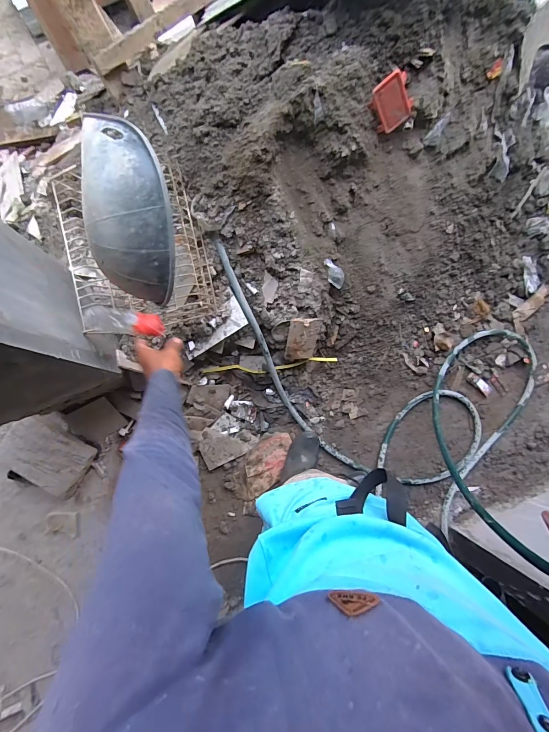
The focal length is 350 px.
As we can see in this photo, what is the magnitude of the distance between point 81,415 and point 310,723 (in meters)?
1.449

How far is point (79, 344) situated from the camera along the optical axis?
0.899 metres

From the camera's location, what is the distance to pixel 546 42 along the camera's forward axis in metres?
1.135

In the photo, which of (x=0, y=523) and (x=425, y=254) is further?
(x=0, y=523)

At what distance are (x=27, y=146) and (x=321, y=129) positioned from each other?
5.576 feet

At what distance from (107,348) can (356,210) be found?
89.4 centimetres

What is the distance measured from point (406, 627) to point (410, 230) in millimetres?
1231

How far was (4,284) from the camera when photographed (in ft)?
2.346

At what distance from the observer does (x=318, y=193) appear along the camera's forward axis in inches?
39.70

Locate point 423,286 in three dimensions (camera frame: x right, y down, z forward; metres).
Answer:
(0.550, -0.295, 1.308)

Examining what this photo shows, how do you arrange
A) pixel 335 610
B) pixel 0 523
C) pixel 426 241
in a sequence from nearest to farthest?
pixel 335 610 → pixel 426 241 → pixel 0 523

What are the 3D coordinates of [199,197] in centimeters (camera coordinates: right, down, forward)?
(-21.1, -47.5, 100.0)

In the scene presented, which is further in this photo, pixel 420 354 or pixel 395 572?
pixel 420 354

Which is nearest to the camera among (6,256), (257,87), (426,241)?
(6,256)

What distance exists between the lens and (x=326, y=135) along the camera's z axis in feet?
3.003

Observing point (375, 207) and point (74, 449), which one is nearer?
point (375, 207)

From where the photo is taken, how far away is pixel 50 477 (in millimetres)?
1328

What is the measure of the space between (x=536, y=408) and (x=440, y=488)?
529mm

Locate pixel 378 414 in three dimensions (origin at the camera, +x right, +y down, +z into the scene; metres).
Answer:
(0.417, 0.193, 1.419)

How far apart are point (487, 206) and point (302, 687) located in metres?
1.514

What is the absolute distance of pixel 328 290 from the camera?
116.4 cm

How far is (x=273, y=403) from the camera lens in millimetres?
1345

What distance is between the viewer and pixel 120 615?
20.7 centimetres
